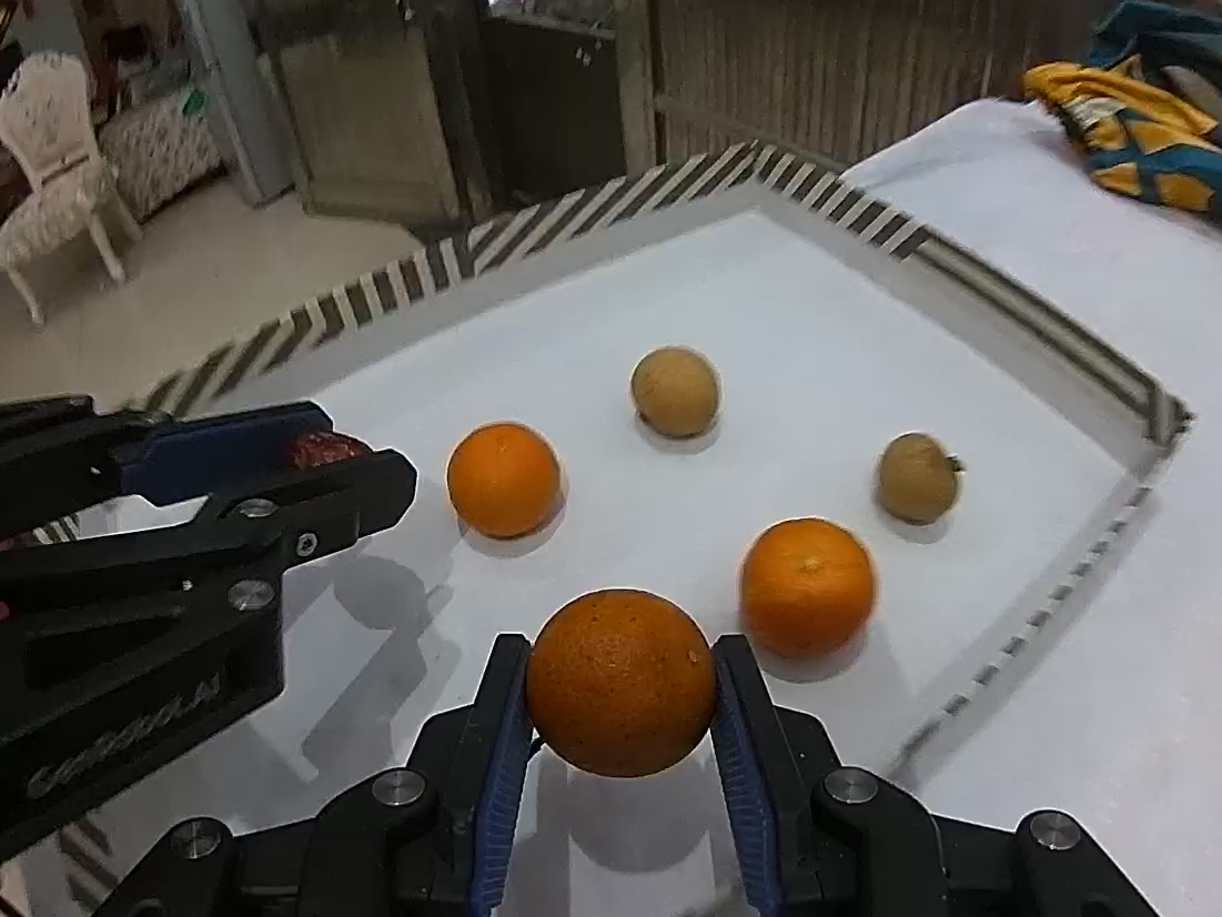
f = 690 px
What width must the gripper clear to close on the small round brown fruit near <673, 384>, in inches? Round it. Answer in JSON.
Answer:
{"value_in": 1}
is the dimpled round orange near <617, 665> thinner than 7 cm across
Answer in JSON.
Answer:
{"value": true}
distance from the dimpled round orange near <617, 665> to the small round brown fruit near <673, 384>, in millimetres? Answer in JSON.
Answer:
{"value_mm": 115}
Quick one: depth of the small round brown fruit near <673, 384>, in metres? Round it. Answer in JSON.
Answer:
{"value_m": 0.20}
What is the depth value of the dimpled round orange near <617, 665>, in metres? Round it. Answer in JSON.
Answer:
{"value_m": 0.10}
